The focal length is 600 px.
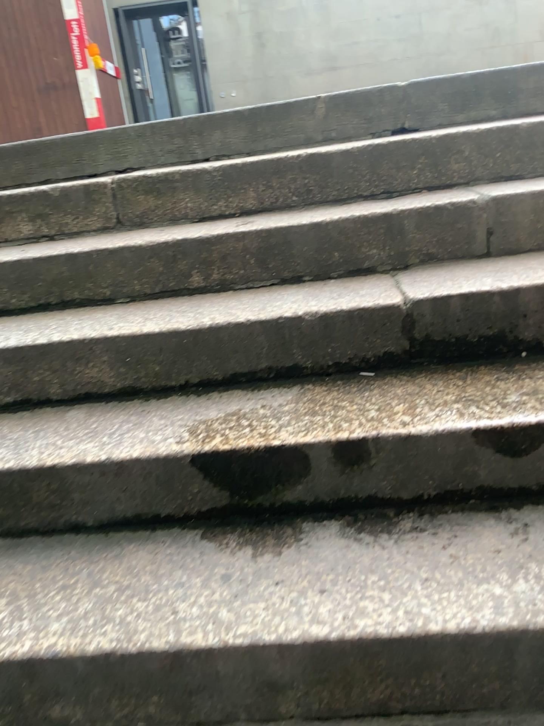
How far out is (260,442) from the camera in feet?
3.99

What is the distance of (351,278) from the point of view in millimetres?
1656

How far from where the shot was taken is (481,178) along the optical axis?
6.08ft

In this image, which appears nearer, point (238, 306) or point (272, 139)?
point (238, 306)

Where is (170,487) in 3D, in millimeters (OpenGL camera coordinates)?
(-214, -282, -1276)

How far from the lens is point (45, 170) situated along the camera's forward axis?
7.36 feet

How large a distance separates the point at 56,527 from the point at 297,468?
557 millimetres

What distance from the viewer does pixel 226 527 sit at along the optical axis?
1244 mm

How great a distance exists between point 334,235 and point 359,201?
263 mm

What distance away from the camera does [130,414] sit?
143 centimetres

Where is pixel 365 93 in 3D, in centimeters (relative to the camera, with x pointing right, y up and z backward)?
(34, 94, -215)

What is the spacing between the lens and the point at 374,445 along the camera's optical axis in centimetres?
118

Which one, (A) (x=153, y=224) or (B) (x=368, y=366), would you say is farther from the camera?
(A) (x=153, y=224)

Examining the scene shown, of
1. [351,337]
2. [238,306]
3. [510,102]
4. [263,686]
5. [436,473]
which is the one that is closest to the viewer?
[263,686]

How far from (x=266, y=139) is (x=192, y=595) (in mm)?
1652

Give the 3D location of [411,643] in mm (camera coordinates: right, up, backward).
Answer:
(219, -452, -939)

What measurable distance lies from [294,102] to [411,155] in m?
0.53

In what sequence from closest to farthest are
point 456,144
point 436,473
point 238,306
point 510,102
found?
1. point 436,473
2. point 238,306
3. point 456,144
4. point 510,102

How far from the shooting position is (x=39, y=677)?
1.04 meters

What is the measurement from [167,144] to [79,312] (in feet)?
2.71

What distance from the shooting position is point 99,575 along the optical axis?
114 cm

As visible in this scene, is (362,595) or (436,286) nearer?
(362,595)

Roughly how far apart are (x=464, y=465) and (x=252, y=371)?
0.57 m
